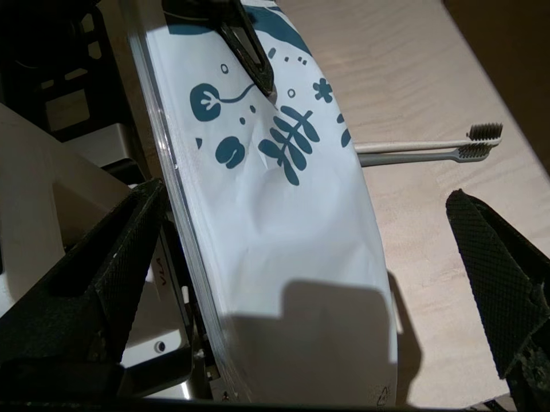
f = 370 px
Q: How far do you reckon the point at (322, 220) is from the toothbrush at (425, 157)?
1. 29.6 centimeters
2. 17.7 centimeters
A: 2. 17.7 centimeters
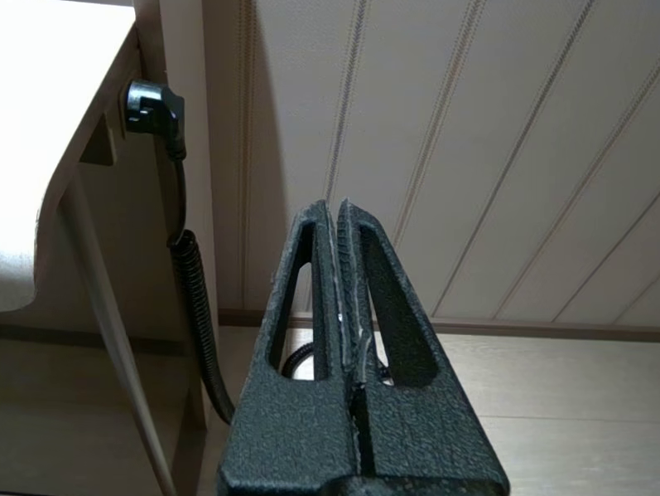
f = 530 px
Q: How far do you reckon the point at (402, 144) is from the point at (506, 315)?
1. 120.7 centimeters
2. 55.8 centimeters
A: 2. 55.8 centimeters
